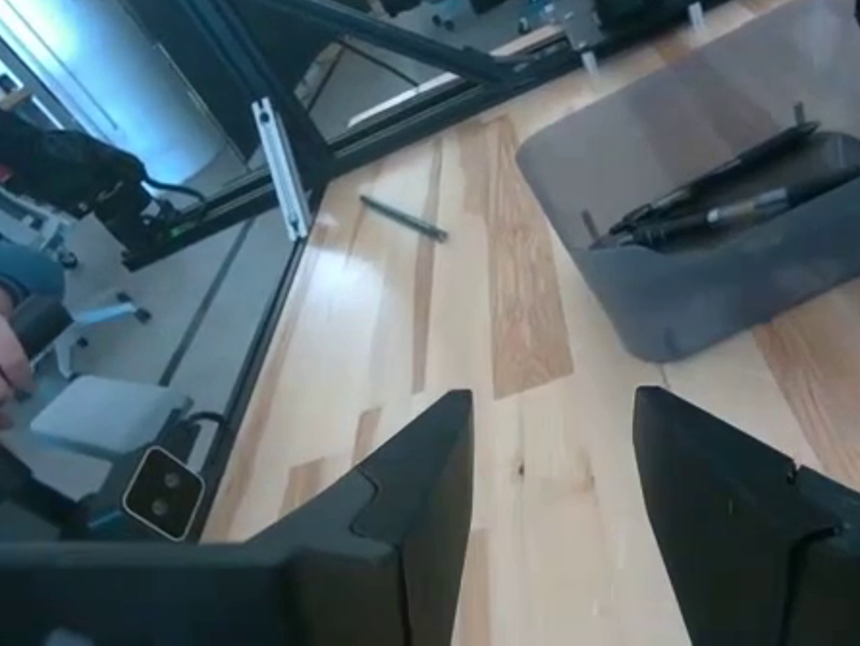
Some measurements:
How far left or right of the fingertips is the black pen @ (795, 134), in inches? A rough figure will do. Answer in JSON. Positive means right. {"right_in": 7}
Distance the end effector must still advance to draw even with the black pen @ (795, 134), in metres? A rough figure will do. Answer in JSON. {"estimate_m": 0.30}
